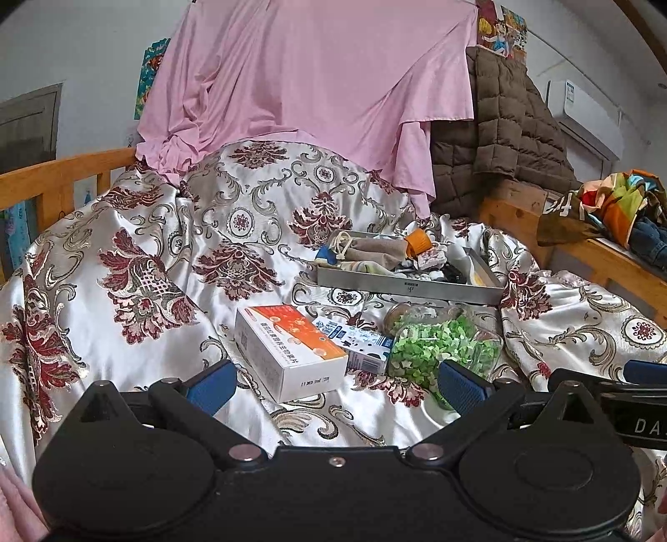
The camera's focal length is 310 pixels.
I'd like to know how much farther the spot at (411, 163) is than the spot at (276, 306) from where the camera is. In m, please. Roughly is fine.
From the camera, the spot at (411, 163) is more distant than the spot at (276, 306) by 0.53 metres.
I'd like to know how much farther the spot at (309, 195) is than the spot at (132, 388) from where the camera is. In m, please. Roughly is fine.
From the camera, the spot at (309, 195) is more distant than the spot at (132, 388) by 0.55 metres.
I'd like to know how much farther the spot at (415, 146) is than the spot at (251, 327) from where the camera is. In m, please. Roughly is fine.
From the camera, the spot at (415, 146) is more distant than the spot at (251, 327) by 0.58 metres.
